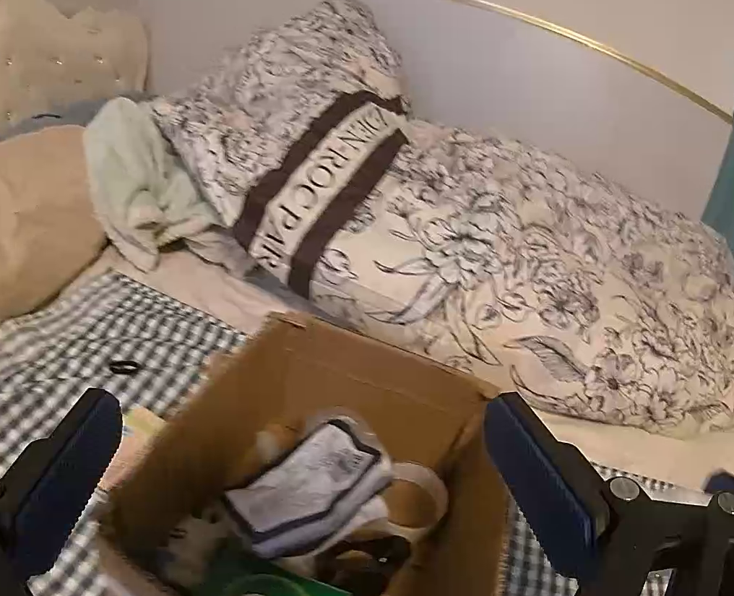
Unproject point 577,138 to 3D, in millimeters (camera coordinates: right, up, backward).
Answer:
(603, 426, -1090)

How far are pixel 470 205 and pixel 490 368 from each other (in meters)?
0.234

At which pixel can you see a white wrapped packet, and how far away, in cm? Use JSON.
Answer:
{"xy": [312, 485], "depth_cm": 29.0}

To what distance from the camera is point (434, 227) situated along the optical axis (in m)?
0.567

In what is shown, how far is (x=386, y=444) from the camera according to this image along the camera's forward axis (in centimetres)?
42.9

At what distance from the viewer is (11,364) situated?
37.4 centimetres

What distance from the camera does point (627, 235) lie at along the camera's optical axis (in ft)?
2.405

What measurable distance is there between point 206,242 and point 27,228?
28.3 cm

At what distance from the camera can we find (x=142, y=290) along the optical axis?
571mm

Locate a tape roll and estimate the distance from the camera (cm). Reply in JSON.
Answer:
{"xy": [420, 495], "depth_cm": 42.1}

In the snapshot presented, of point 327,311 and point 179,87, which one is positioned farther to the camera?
point 179,87

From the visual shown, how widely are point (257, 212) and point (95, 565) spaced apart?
0.451m

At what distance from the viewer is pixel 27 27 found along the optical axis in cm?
81.0

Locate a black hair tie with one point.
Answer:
[122,367]

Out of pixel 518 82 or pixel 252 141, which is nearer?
pixel 252 141

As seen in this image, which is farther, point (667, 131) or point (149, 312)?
point (667, 131)

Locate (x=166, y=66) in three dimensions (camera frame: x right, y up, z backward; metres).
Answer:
(-0.716, 0.851, -1.356)

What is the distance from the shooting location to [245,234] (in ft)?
1.868

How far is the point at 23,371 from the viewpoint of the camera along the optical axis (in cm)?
37.7

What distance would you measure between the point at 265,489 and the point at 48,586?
0.671 feet

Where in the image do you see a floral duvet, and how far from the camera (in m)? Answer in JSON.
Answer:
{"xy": [536, 271], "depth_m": 0.584}
